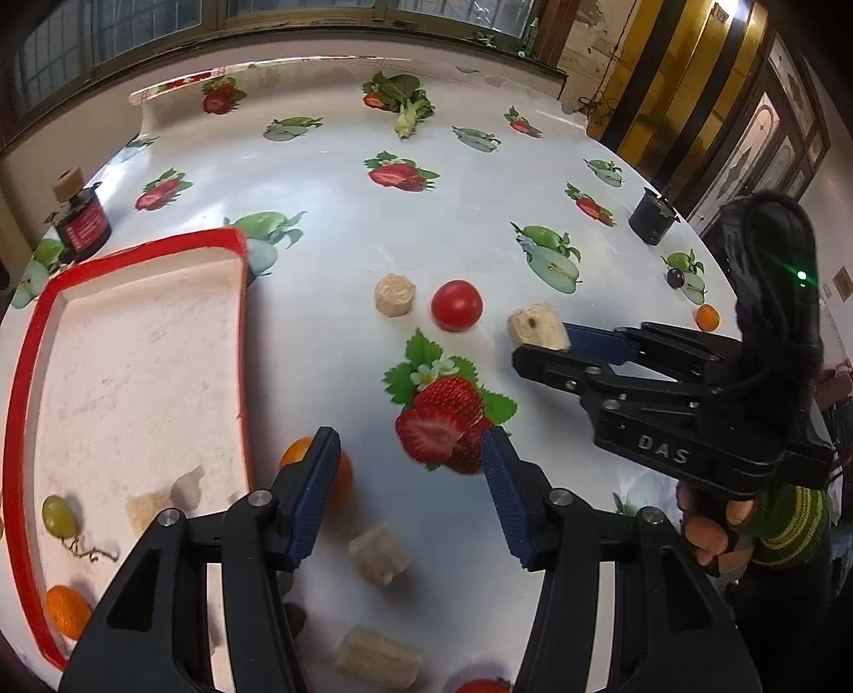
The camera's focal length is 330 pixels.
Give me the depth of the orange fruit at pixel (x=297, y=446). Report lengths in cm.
14.1
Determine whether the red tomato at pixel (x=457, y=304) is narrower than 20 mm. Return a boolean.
false
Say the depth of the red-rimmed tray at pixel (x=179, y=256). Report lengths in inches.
7.7
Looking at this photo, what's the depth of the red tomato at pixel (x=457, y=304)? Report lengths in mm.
200
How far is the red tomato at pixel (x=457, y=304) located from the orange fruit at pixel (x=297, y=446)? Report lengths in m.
0.123
